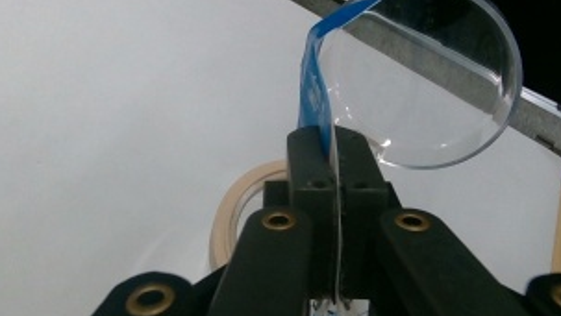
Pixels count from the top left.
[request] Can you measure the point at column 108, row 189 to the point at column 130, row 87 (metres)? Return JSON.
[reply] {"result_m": 0.086}
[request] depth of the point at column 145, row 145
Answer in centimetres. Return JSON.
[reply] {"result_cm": 28.4}
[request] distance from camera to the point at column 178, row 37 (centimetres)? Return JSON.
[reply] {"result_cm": 34.6}
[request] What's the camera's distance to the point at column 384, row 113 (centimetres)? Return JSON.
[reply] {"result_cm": 17.4}
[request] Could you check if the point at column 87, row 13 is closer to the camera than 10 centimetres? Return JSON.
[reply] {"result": false}
